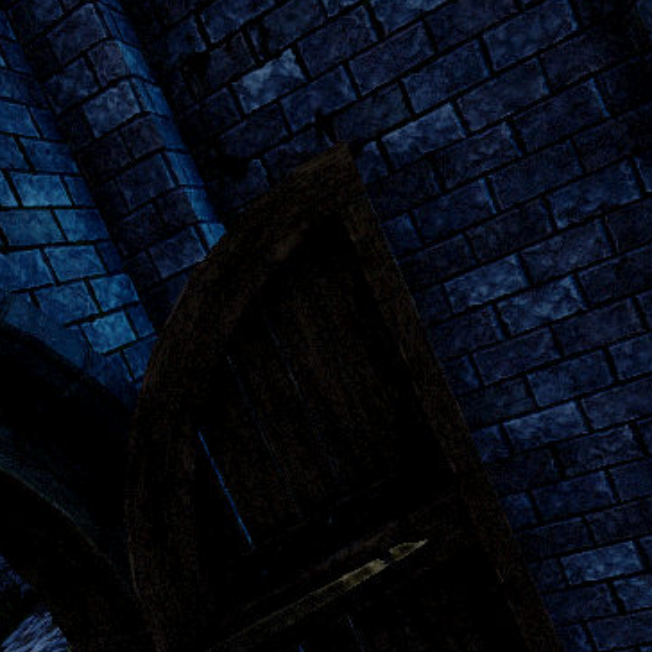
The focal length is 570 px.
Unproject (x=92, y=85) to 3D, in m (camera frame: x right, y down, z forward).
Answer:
(-1.11, -1.14, 2.68)

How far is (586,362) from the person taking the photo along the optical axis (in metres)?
2.70

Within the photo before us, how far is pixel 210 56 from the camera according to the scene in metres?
2.82

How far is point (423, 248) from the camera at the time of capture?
109 inches

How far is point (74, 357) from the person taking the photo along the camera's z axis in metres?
1.90

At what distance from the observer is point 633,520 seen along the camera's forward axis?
279 cm

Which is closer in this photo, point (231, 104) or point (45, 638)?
point (231, 104)

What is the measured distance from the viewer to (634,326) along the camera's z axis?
2.62 metres

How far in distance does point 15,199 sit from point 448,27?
199cm

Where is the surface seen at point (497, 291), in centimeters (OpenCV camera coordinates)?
(80, -17, 272)

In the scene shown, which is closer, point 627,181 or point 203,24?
point 627,181

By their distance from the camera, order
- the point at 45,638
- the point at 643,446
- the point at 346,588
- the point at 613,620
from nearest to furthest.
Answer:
1. the point at 346,588
2. the point at 643,446
3. the point at 613,620
4. the point at 45,638

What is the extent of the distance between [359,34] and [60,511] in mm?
2358

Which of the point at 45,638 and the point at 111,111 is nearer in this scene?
the point at 111,111

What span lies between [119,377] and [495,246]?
1.75 m

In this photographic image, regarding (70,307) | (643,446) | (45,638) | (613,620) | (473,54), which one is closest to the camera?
(70,307)

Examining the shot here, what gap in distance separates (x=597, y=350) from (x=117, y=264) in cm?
231

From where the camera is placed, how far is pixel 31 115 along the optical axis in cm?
260

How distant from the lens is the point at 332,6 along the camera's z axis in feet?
8.66

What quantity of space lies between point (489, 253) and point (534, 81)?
758 millimetres

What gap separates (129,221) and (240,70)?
36.0 inches

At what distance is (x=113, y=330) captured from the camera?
2.57 m

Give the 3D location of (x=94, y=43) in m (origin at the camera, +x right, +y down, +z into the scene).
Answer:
(-1.09, -1.32, 2.64)
